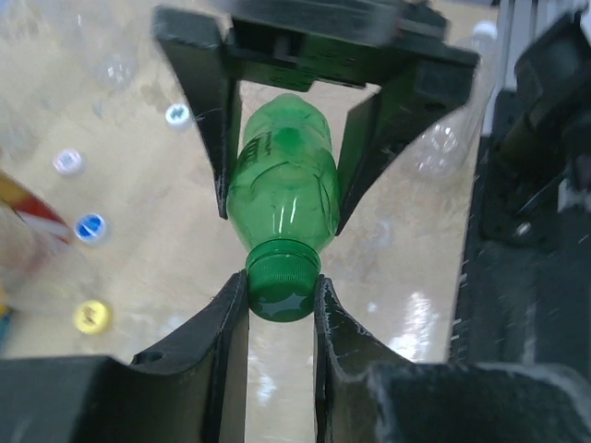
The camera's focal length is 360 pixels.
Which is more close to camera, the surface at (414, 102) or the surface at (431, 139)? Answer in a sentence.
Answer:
Between the surface at (414, 102) and the surface at (431, 139), the one closer to the camera is the surface at (414, 102).
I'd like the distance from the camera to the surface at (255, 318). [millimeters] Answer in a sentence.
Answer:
From where the picture was taken, the surface at (255, 318) is about 330 millimetres away.
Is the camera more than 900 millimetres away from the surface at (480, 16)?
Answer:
No.
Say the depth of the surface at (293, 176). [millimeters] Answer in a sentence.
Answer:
The camera is separated from the surface at (293, 176) by 166 millimetres.
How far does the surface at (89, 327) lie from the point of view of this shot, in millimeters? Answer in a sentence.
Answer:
The distance from the camera to the surface at (89, 327) comes out to 318 millimetres.
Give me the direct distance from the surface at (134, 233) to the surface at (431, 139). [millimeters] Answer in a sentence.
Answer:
The vector from the surface at (134, 233) to the surface at (431, 139) has a length of 311 millimetres.
